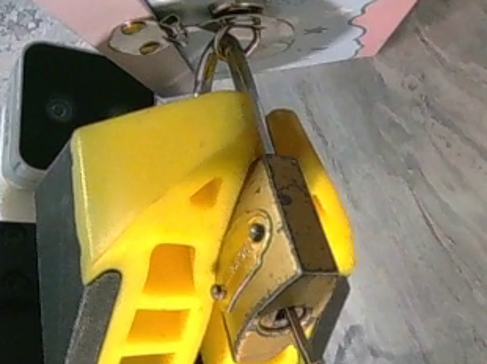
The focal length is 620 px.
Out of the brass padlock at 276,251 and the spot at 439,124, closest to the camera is the brass padlock at 276,251.
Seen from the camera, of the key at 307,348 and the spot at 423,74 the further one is the spot at 423,74.
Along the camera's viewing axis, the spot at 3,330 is 0.15 meters out.
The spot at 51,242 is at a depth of 0.13 meters.
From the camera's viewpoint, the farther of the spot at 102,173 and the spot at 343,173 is the spot at 343,173.
